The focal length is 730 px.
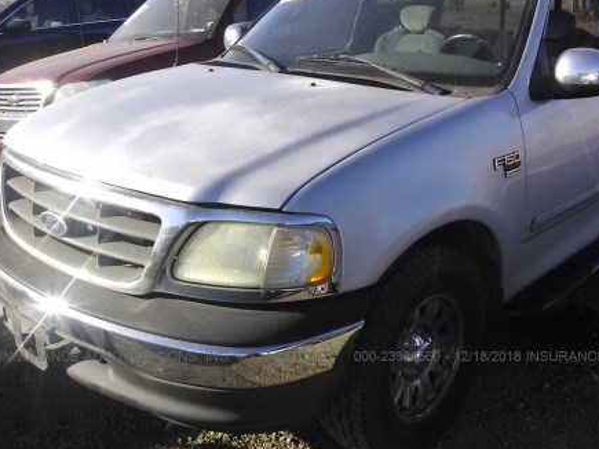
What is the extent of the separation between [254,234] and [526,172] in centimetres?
128

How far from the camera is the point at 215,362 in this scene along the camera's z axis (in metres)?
2.16

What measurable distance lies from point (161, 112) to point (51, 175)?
0.49 m

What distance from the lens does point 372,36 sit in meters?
3.46

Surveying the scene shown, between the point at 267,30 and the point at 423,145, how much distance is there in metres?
1.68

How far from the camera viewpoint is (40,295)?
8.24 ft

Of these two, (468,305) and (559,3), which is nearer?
(468,305)

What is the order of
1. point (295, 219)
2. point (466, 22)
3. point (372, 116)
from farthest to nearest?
point (466, 22) → point (372, 116) → point (295, 219)

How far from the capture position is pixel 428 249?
2514mm

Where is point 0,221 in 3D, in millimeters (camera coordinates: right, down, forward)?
(-1211, -17, 3048)

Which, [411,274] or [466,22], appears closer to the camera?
[411,274]

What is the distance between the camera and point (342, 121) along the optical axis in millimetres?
2615

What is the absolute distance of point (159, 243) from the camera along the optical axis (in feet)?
7.43

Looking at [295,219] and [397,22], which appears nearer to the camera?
[295,219]

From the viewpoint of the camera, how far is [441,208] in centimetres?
247

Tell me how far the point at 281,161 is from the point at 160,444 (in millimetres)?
1331

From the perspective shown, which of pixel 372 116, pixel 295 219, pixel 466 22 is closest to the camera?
pixel 295 219

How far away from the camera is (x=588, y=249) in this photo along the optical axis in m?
3.76

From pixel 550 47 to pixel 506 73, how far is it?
56 cm

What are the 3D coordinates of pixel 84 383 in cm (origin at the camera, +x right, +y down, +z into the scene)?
(-71, 52, 249)

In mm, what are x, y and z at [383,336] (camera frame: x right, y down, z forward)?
(272, 362, 2364)

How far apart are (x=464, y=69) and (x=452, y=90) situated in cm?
21

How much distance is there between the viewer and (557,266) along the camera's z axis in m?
3.43
